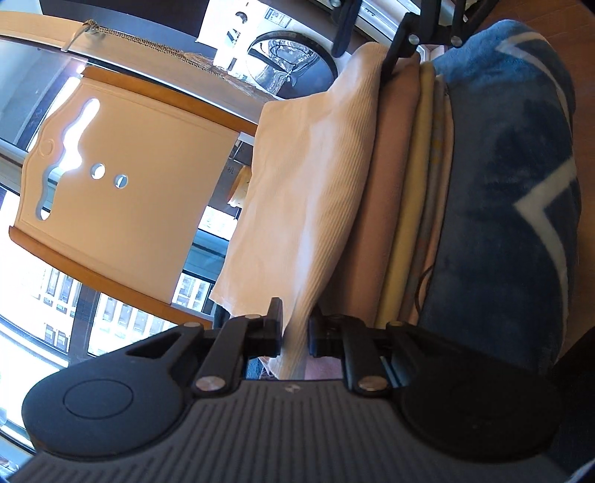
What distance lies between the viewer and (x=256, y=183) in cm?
23.1

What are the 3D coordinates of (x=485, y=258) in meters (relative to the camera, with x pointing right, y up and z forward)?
(0.095, -0.010, 0.113)

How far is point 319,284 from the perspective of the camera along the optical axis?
11.8cm

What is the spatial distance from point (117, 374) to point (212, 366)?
27 millimetres

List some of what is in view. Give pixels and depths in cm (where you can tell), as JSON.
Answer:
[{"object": "ribbed cream garment", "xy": [309, 193]}, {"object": "blue blanket", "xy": [513, 208], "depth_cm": 10.8}]

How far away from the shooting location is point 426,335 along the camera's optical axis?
81 mm

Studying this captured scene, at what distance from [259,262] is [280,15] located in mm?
1196

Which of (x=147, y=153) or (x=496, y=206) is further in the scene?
(x=147, y=153)

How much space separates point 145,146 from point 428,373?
0.48 m

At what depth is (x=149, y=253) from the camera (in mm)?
398

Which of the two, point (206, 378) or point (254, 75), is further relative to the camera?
point (254, 75)

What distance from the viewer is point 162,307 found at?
0.40m

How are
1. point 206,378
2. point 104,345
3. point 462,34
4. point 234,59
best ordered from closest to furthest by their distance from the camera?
point 206,378 < point 462,34 < point 234,59 < point 104,345

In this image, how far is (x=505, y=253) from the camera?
0.10 m

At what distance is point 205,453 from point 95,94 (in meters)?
0.57

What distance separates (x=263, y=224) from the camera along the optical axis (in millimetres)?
200

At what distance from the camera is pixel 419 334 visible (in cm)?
8.2

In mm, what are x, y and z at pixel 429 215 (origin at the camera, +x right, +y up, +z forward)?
(75, 12, 139)
